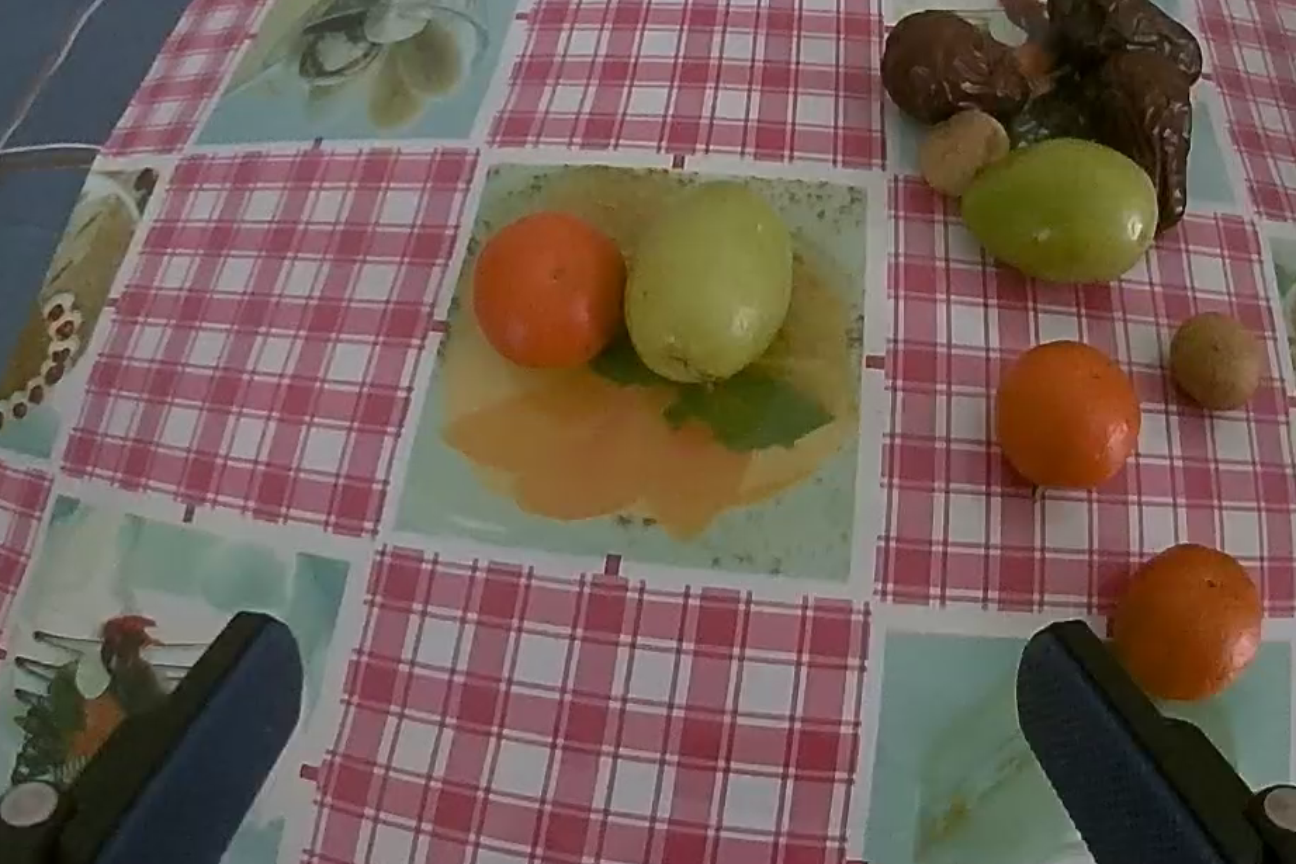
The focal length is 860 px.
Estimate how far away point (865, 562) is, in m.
0.194
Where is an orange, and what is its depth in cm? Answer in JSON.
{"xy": [1061, 402], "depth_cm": 17.7}
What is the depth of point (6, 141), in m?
0.303
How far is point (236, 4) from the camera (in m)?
0.316
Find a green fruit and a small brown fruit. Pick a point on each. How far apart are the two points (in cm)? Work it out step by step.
Green fruit: pixel (710, 276), depth ≈ 19.5 cm
Small brown fruit: pixel (1210, 358), depth ≈ 18.4 cm
Gap in the image plane ≈ 12.8 cm
Depth gap = 19.5 − 18.4 = 1.1 cm
Distance = √(gap in the image plane² + depth gap²) = √(12.8² + 1.1²) = 12.8 cm
